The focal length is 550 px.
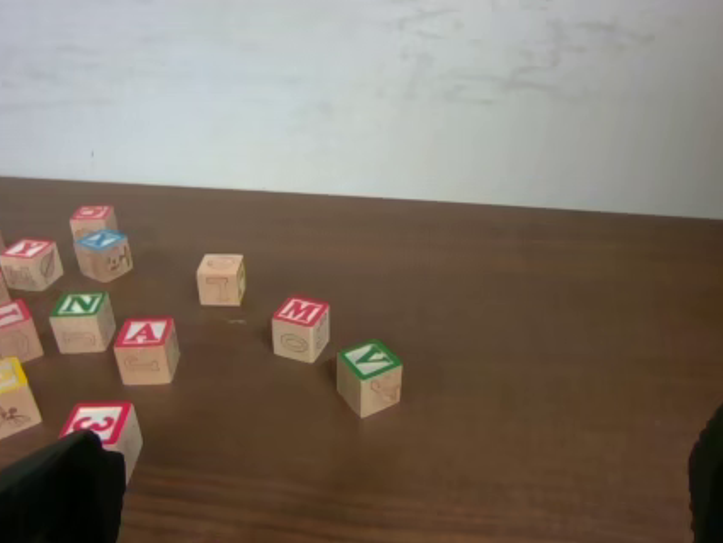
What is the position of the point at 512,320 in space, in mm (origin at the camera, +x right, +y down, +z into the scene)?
(120, 39, 432)

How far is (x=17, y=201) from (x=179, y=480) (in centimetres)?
44.9

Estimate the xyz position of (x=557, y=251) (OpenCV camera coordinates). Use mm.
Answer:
(193, -20, 536)

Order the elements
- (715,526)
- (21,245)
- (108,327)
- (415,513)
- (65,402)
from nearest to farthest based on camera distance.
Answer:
(715,526), (415,513), (65,402), (108,327), (21,245)

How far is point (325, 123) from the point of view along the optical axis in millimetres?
600

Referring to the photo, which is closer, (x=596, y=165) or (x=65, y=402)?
(x=65, y=402)

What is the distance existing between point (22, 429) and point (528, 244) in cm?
44.4

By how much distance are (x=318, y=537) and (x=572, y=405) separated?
18.1 cm

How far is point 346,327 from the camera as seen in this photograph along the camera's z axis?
1.373 feet

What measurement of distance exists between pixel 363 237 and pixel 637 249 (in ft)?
0.91

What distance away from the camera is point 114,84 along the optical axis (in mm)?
595

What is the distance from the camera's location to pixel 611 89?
560 millimetres

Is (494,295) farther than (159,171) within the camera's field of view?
No

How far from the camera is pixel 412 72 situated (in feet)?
1.86

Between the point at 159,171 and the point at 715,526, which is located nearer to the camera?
the point at 715,526

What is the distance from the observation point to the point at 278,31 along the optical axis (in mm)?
555

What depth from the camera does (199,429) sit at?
0.33 metres

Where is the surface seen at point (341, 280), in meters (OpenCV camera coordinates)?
(-0.017, 0.007, 0.478)

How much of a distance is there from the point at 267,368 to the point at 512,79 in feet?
1.28

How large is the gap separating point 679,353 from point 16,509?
17.10 inches

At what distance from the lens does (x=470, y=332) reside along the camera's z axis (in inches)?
16.39

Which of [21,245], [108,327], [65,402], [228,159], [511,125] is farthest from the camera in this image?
[228,159]

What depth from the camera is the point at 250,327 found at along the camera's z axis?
1.361ft
